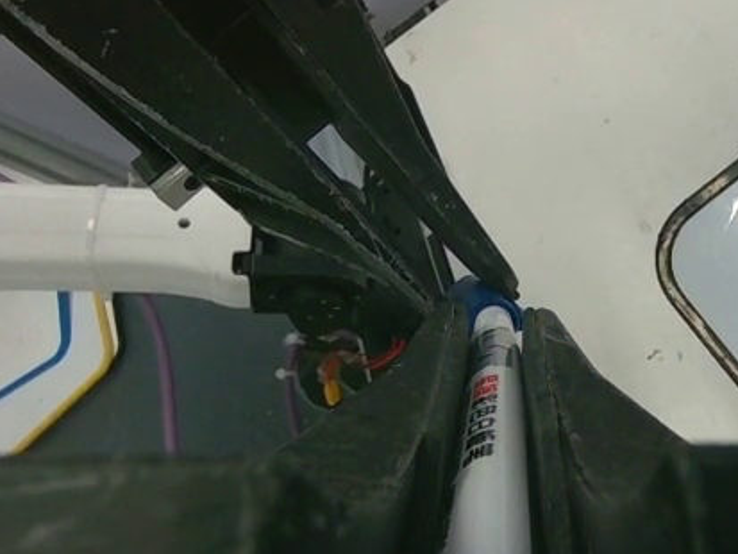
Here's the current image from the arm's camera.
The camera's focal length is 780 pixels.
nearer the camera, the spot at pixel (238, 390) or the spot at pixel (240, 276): the spot at pixel (240, 276)
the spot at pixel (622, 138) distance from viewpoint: 49.9 cm
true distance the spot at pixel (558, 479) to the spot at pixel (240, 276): 40.5 cm
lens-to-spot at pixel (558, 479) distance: 6.6 cm
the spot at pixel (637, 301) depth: 46.0 cm
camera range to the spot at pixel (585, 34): 54.7 cm
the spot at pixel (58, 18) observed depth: 15.3 cm
